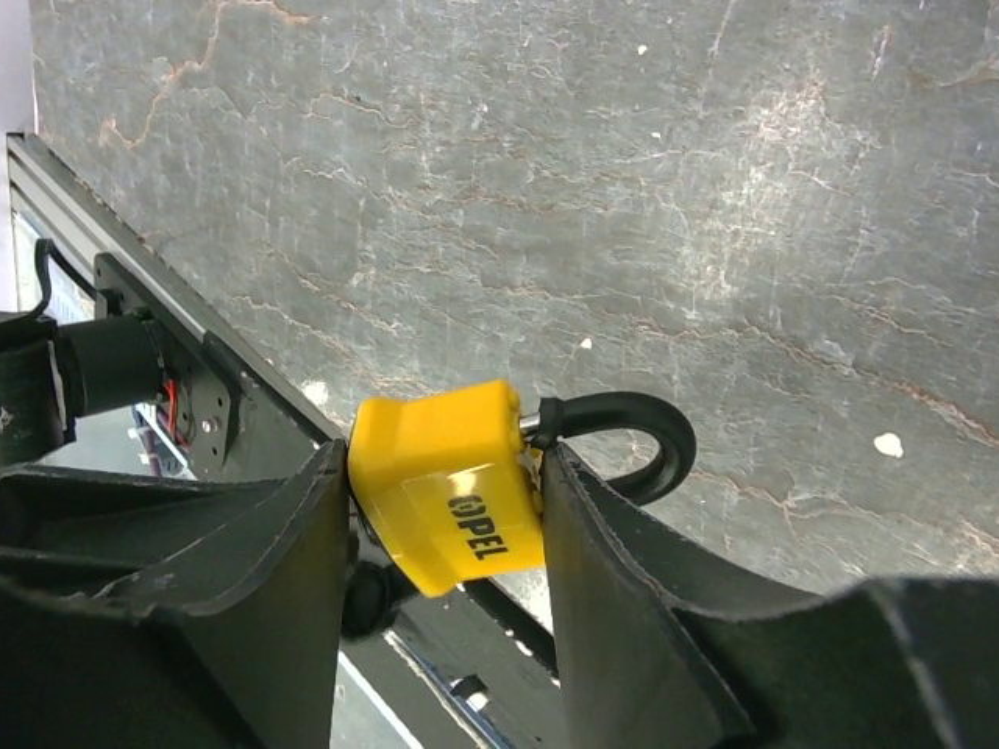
the small yellow padlock width across ... 3.6 cm
camera-to-small yellow padlock distance ... 13.5 cm
